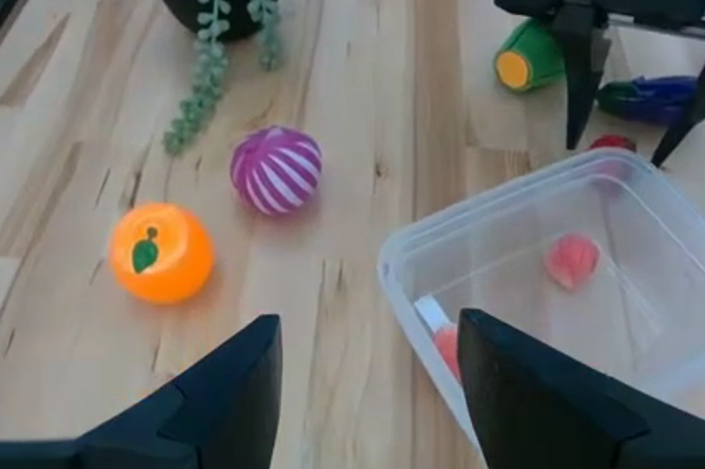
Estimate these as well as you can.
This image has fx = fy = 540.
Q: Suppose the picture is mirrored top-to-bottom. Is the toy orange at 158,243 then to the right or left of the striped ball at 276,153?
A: left
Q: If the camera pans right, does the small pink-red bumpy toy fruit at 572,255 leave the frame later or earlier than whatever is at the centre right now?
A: later
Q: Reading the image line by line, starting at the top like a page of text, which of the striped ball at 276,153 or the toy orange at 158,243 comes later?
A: the toy orange
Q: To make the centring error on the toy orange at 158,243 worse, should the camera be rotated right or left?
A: right
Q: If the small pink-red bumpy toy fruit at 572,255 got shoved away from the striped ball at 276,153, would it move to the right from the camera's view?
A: yes
